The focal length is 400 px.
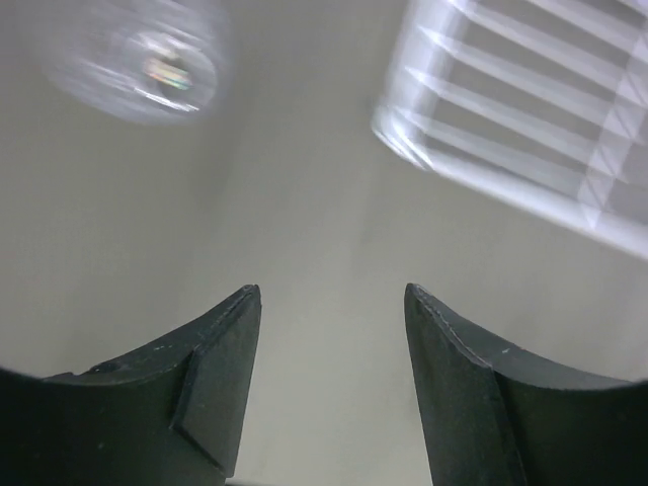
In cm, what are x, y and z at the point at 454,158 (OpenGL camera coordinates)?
(10.5, 7.2, -33.1)

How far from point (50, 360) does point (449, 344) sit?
0.34 m

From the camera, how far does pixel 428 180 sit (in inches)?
13.11

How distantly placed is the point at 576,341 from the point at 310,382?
0.27 m

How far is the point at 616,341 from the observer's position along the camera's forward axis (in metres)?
0.40

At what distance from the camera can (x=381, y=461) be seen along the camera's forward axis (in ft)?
1.24

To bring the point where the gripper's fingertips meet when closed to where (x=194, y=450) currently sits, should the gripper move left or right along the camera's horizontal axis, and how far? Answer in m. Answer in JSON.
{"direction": "left", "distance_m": 0.029}

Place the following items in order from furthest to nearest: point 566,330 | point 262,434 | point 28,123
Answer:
1. point 566,330
2. point 262,434
3. point 28,123

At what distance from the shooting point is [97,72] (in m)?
0.28

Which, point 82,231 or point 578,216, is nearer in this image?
point 82,231

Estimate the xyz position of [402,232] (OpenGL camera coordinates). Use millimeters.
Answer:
(63, 10, -338)

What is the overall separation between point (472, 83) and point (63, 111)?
0.31m

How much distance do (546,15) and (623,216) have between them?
19.5 cm

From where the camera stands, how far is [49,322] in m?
0.31

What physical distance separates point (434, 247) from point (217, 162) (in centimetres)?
19.5

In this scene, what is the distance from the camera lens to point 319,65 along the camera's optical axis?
0.30m

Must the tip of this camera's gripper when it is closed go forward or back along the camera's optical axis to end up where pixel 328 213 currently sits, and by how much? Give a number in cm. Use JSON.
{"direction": "forward", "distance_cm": 17.6}

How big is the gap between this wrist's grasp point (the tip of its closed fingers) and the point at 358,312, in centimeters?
20.2

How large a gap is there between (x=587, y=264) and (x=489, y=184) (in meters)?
0.13

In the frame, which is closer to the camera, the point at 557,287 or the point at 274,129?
the point at 274,129

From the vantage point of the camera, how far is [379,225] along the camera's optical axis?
33.4cm

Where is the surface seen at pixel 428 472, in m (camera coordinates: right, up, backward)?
(0.099, -0.228, -0.391)

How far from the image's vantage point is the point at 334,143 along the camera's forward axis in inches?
12.40

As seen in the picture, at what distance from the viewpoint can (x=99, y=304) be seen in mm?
310

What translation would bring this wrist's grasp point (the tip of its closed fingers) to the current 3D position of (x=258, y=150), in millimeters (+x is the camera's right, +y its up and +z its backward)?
(-56, 92, -158)

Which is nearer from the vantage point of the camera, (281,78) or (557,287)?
(281,78)

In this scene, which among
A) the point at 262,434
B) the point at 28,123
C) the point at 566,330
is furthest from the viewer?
the point at 566,330
